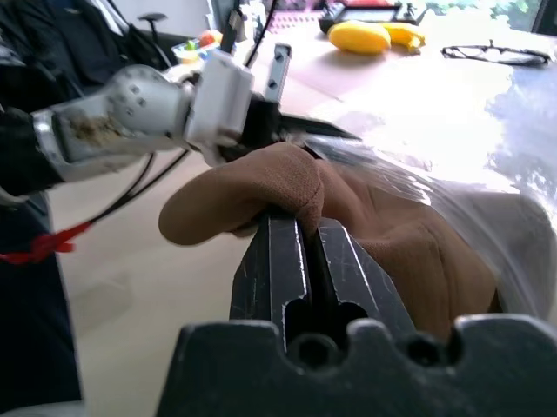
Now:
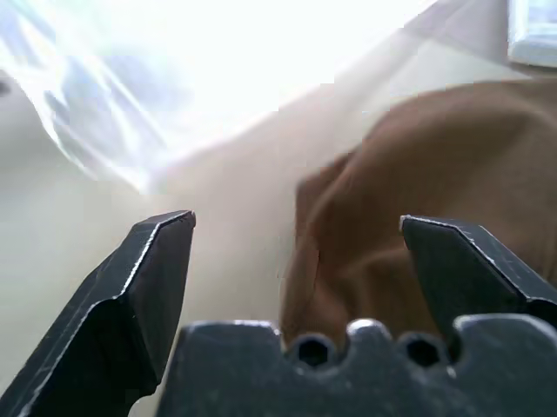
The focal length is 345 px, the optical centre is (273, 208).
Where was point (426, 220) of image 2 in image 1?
on the gripper
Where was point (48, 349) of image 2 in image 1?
on the gripper
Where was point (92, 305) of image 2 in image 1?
on the gripper
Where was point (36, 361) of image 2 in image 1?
on the gripper
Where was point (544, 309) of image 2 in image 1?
on the gripper
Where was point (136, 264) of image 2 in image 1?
on the gripper
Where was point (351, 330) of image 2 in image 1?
on the gripper
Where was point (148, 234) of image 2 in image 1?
on the gripper
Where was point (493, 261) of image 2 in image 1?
on the gripper
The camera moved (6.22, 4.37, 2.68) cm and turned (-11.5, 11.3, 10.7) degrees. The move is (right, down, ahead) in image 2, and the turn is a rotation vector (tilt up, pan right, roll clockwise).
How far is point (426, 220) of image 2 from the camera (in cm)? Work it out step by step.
Match in image 1: it moves with the camera, so can't triangulate
Depth by eye ≈ 8.9 cm
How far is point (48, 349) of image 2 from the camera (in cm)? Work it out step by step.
Match in image 1: it moves with the camera, so can't triangulate
Depth by eye ≈ 5.3 cm
